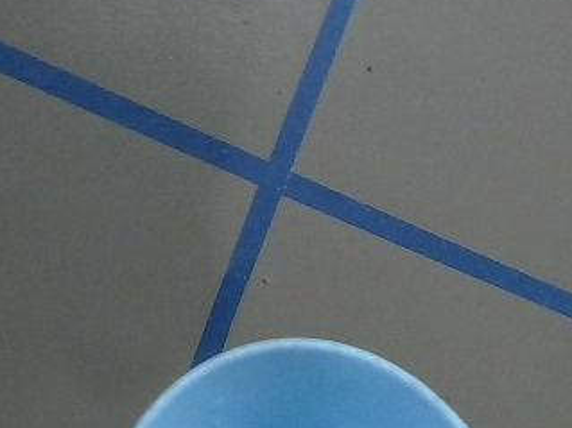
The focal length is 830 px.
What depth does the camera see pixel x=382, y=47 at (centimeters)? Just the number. 33
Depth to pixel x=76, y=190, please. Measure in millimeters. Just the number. 288
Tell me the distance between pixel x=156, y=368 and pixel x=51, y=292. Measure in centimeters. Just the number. 5
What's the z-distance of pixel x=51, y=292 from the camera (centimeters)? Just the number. 28
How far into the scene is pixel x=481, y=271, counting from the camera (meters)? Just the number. 0.35
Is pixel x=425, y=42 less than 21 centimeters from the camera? no
